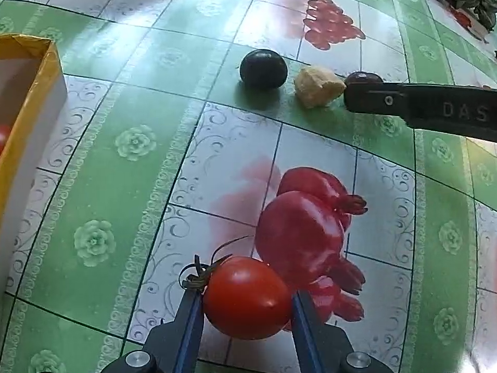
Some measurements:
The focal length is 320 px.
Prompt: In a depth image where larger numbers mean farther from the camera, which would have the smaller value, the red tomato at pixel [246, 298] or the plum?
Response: The red tomato

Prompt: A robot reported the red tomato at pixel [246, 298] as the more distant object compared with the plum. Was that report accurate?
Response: No

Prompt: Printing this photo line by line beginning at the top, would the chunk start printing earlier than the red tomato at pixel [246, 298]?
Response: Yes

